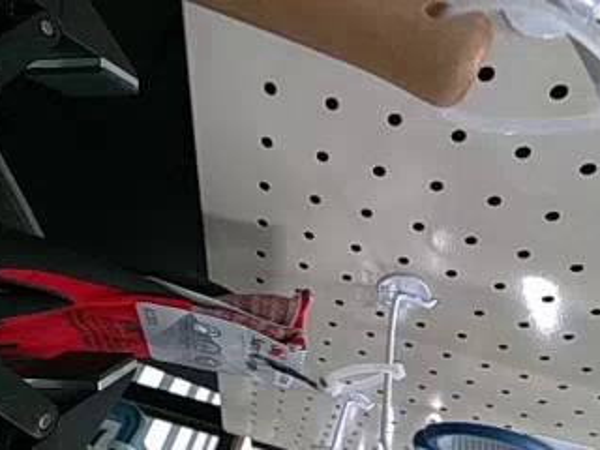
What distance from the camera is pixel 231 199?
0.798 ft

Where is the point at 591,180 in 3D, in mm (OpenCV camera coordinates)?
(131, -20, 173)

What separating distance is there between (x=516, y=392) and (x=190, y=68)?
32.5 centimetres

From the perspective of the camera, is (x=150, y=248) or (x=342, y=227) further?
(x=150, y=248)

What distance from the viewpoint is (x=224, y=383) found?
0.44 m

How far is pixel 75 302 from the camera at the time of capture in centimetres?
20.0

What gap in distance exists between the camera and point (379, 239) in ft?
0.76

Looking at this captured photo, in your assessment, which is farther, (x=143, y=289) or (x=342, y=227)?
(x=342, y=227)

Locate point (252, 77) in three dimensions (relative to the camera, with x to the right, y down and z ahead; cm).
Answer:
(-2.2, -6.7, 18.6)

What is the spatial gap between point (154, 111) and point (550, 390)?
0.34m

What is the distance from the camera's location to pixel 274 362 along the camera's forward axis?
8.73 inches

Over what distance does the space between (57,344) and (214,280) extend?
10.5 cm

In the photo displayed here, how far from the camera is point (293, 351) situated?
20.0 cm

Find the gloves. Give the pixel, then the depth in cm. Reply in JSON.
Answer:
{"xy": [68, 329], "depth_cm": 22.6}

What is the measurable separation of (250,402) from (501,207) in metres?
0.37

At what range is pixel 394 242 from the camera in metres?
0.23

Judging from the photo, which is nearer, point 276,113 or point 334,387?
point 276,113

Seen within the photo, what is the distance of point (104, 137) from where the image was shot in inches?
9.88
